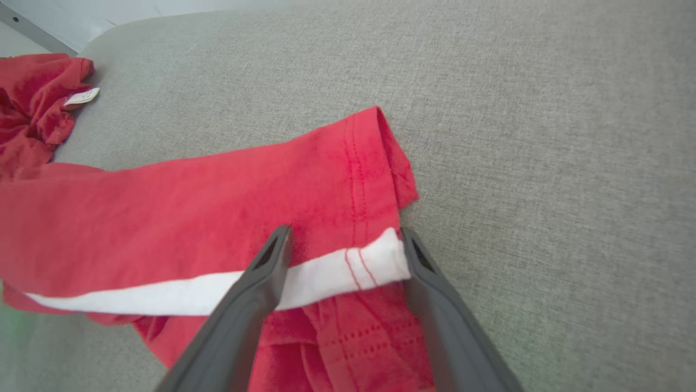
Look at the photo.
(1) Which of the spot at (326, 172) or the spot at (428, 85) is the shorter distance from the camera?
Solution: spot at (326, 172)
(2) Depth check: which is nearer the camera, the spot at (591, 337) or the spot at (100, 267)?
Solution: spot at (591, 337)
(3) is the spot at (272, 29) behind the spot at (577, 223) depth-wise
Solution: Yes.
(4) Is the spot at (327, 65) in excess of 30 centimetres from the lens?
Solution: No.
